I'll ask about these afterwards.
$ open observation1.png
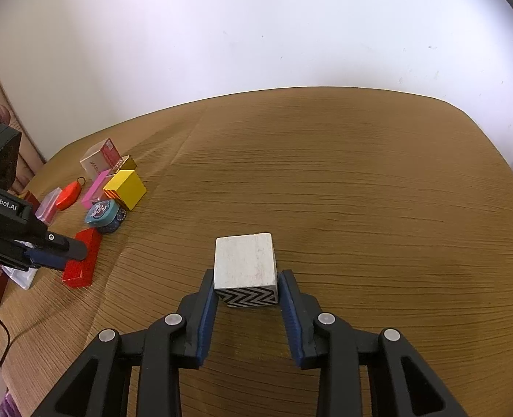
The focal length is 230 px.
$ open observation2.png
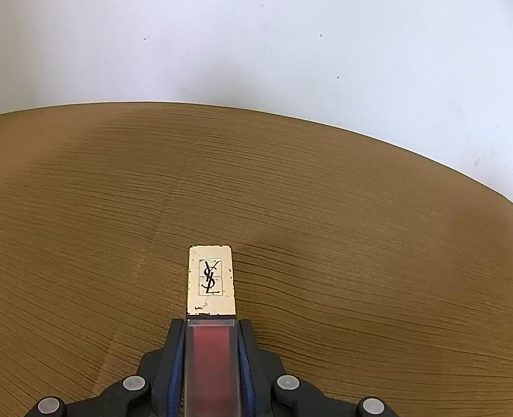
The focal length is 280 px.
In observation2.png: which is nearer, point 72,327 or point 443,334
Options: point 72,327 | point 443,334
point 72,327
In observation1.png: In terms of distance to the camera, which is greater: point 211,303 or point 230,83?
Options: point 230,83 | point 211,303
point 230,83
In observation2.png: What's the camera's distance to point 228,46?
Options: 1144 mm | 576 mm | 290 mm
290 mm
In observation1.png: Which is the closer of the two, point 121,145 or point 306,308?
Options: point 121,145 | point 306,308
point 306,308
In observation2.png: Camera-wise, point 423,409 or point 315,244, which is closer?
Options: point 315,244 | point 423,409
point 423,409
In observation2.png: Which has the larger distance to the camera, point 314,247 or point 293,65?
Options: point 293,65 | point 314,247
point 293,65
